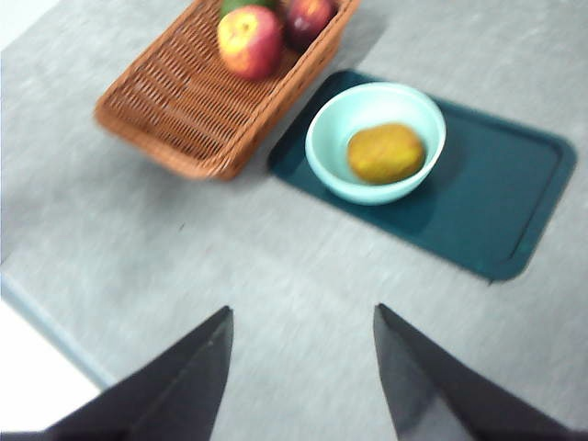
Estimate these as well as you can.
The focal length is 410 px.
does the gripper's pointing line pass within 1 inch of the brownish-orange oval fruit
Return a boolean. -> false
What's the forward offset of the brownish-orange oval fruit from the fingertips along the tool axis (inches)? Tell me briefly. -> 10.4 inches ahead.
